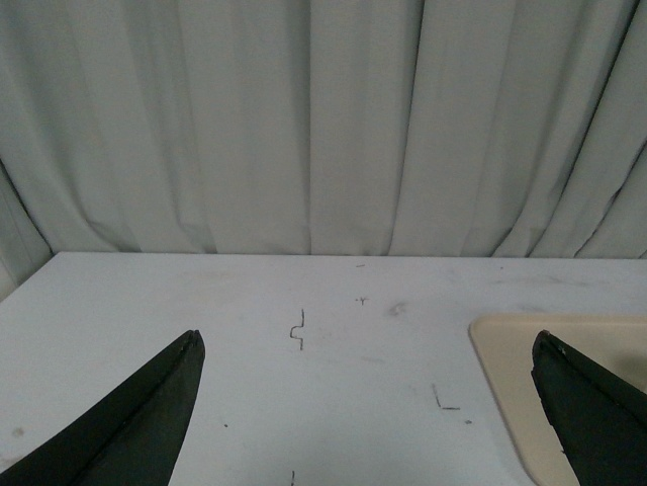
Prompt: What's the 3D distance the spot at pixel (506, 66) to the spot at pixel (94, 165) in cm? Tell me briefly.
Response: It comes to 53.0 centimeters.

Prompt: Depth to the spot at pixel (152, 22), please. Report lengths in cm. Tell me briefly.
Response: It's 43.6 centimeters away.

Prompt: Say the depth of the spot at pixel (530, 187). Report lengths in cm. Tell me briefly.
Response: The spot at pixel (530, 187) sits about 54.2 centimeters away.

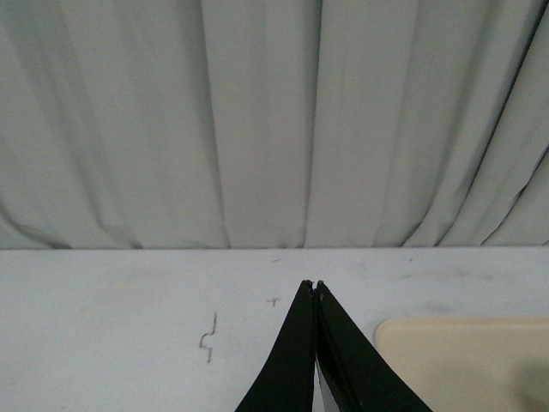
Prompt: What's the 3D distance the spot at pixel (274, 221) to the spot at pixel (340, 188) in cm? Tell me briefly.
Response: It comes to 10.9 centimeters.

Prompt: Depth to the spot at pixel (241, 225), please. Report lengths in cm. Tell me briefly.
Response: It's 51.2 centimeters away.

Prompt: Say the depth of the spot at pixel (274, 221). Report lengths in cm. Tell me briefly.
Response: The spot at pixel (274, 221) sits about 50.6 centimeters away.

